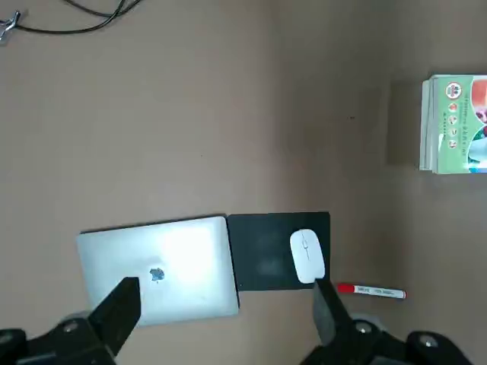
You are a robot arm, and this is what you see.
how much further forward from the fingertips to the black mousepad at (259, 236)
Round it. 0.43 m
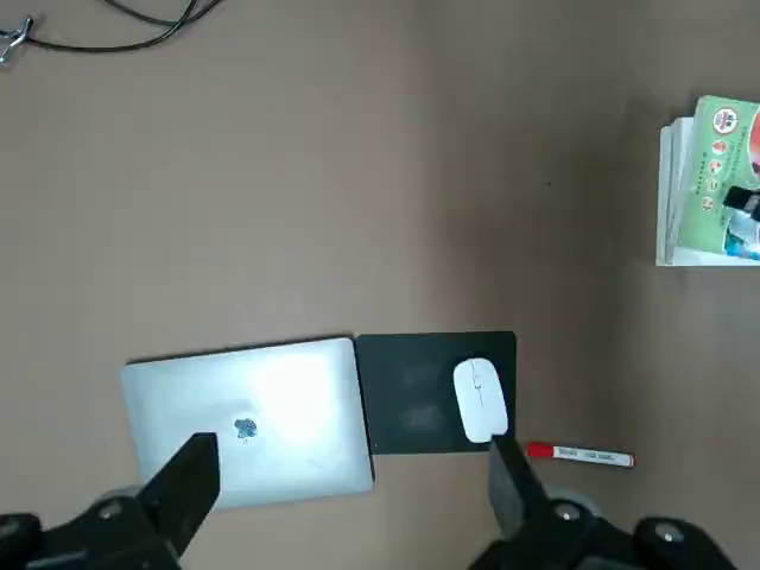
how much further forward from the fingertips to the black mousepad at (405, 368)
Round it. 0.43 m
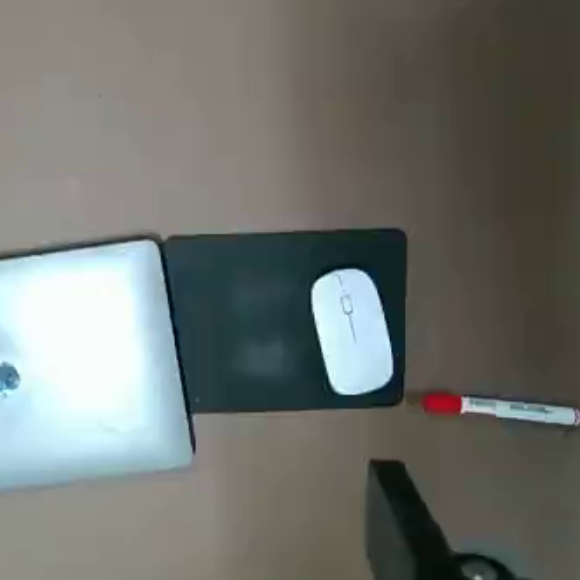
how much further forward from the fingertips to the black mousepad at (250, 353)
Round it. 0.43 m
